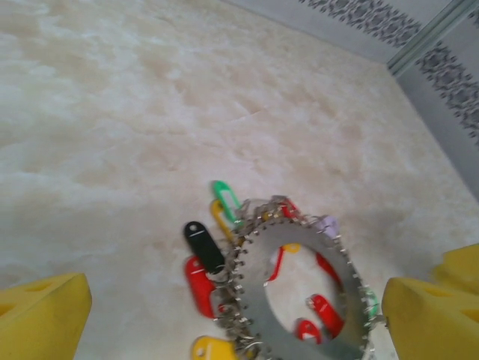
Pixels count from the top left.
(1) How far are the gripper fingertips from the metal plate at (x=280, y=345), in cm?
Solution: ~16 cm.
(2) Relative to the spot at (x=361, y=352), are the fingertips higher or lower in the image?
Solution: Higher.
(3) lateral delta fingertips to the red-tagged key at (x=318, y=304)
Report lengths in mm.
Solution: Right 75 mm.
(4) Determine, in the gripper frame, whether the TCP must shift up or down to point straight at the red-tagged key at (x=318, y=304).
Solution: Down.
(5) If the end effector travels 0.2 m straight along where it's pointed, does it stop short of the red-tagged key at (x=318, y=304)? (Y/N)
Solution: N.
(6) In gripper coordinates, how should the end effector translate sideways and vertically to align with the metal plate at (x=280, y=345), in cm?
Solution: Right 3 cm; down 14 cm.
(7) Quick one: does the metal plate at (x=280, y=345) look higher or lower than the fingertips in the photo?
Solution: Lower.
